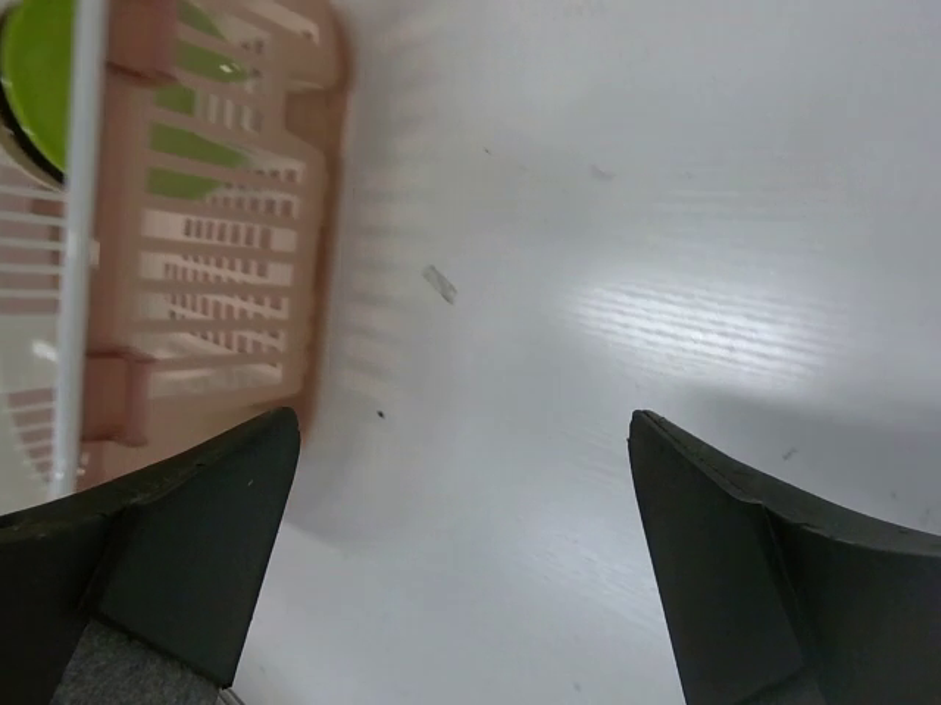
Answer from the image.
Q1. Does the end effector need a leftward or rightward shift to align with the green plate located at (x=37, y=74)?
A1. Left.

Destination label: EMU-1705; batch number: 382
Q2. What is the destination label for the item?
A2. EMU-1705

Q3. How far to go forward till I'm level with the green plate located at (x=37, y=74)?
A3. About 0.272 meters.

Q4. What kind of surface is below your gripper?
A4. A shiny white, slightly scuffed surface

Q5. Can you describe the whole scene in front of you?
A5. Your two dark gripper fingers reach in from the bottom corners, with nothing held between them. Below is a shiny white surface with a few small marks and a bright striped reflection on the right. At the upper left is a pinkish plastic rack or basket with slots, with a round bright green item in it.

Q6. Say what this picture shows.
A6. Two dark gripper fingers are open above a glossy white surface, with a pinkish slotted plastic rack holding something round and green at the upper left.

